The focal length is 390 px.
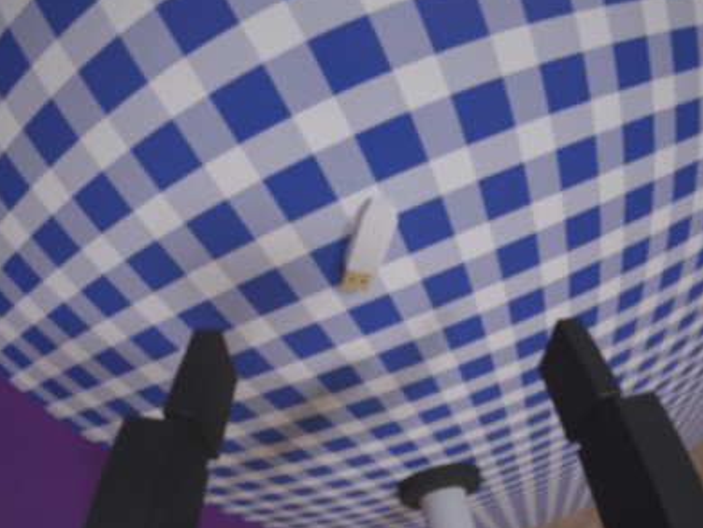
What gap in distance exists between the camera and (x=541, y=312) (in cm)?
21.3

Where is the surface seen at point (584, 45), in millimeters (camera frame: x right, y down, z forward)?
(95, -91, 121)

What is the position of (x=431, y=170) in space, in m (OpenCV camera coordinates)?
(0.033, -0.039, 0.153)

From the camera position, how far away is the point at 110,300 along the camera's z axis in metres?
0.176

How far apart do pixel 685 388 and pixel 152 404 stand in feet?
1.909

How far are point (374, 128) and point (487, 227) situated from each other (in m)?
0.072

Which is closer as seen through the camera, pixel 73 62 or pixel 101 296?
pixel 73 62

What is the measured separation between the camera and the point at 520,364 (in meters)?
0.243

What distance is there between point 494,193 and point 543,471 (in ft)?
1.401

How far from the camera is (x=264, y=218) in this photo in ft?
0.523

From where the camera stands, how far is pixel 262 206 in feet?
0.511

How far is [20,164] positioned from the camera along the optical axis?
0.126m

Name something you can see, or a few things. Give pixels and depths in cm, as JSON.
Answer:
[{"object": "USB stick", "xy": [368, 242], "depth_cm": 16.0}]

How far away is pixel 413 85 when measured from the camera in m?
0.131

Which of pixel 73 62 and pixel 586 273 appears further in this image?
pixel 586 273

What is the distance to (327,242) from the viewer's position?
170 millimetres

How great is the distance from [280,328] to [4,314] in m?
0.185
